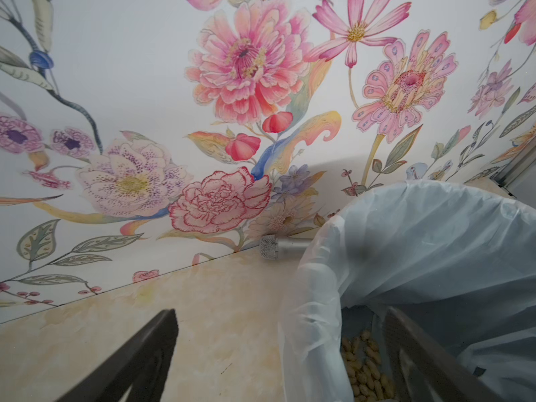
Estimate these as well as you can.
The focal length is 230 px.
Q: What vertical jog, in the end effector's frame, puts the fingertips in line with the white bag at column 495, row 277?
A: down 84 millimetres
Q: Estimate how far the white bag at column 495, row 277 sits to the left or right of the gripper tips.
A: right 218 millimetres
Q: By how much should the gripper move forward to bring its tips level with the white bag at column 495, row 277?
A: 106 millimetres
